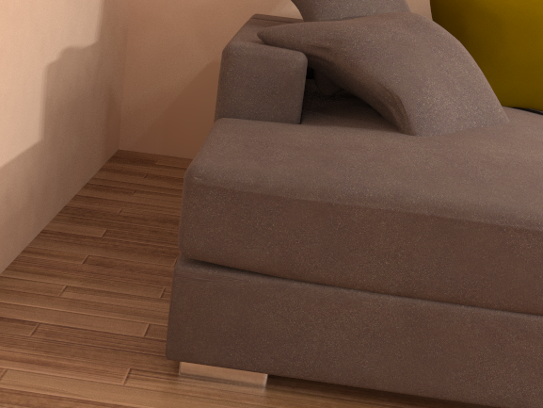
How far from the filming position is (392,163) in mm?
2080

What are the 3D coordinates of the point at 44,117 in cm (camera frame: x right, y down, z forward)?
(-76, -29, 275)

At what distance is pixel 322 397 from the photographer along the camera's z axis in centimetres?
210

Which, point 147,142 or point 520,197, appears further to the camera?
point 147,142

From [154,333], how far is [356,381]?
1.92 feet

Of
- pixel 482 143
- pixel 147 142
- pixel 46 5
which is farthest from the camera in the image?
pixel 147 142

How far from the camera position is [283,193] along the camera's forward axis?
6.30 feet

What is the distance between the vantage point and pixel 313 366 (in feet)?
6.71

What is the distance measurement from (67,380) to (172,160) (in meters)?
2.09

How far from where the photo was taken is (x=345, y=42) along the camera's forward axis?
8.10 feet

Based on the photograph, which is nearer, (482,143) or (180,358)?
(180,358)

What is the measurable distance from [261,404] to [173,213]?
4.49 feet

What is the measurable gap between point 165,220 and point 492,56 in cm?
138

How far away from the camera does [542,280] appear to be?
195 centimetres

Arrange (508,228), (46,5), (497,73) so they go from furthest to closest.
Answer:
(497,73) → (46,5) → (508,228)

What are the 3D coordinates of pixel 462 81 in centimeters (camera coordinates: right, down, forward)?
(59, -38, 259)

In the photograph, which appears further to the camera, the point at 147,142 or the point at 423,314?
the point at 147,142

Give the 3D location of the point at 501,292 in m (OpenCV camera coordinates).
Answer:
(0.53, 0.20, 1.96)

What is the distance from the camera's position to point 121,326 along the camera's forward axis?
2.31m

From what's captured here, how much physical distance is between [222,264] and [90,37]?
157 centimetres

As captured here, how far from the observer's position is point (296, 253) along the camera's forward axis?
1959 mm

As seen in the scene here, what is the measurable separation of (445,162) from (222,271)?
2.07 ft

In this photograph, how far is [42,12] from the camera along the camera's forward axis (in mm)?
2570
